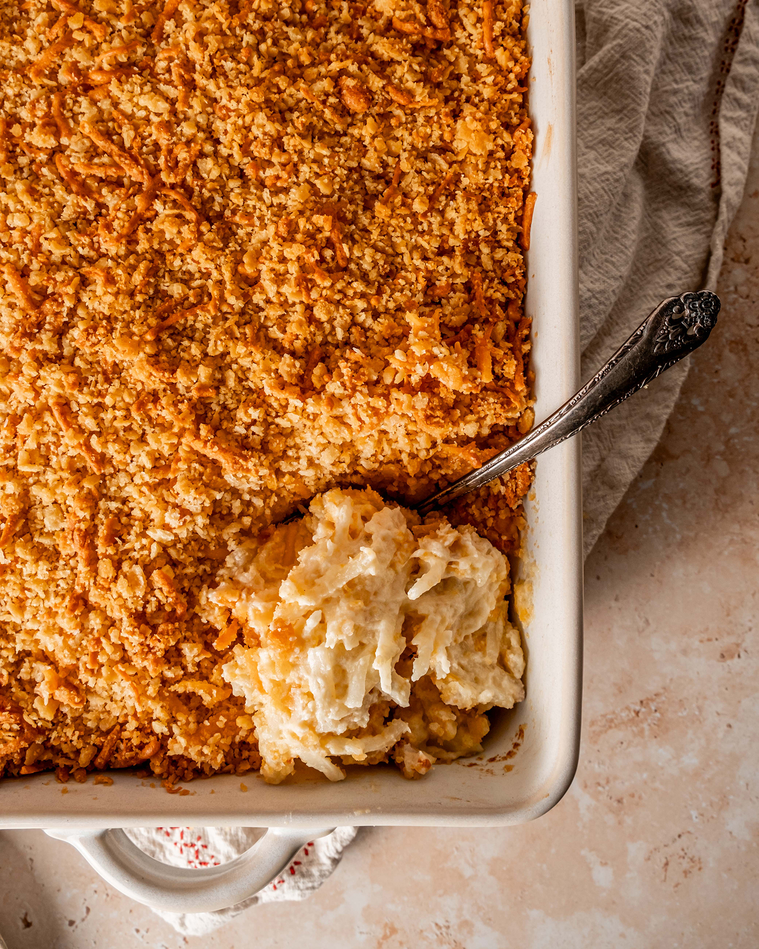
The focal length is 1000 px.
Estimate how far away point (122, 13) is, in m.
0.315
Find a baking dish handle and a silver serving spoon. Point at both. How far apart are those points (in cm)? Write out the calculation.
Baking dish handle: at (187, 879), depth ~ 34.8 cm
Silver serving spoon: at (604, 387), depth ~ 28.6 cm
Offset across the image ~ 21.2 cm
Depth offset = 34.8 - 28.6 = 6.2 cm
Total distance = sqrt(offset across the image**2 + depth offset**2) = sqrt(21.2**2 + 6.2**2) = 22.1 cm
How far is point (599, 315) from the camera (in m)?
0.362
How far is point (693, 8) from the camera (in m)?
0.364
